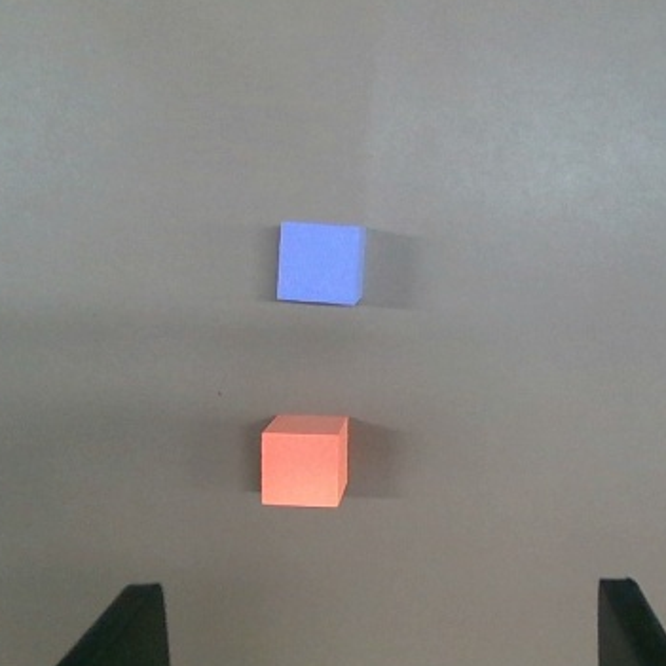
<question>gripper aperture needed for the blue block seen at (319, 253), in m? A rough figure will do. Number only.</question>
<answer>0.06</answer>
<question>What is the depth value of the orange block seen at (302, 446), in m? A rough figure will do. Number only.</question>
<answer>0.58</answer>
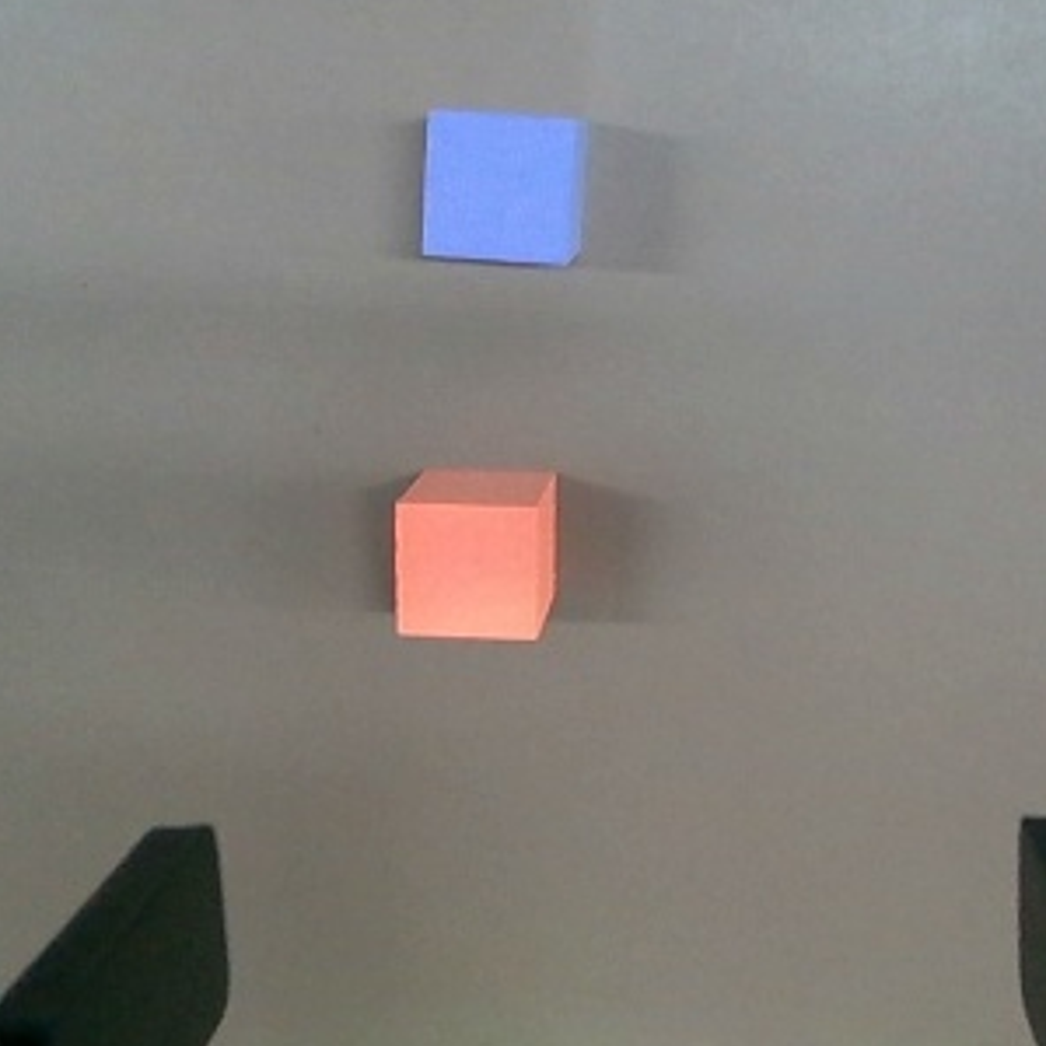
<question>What is the depth value of the orange block seen at (474, 529), in m? A rough figure will do. Number only.</question>
<answer>0.58</answer>
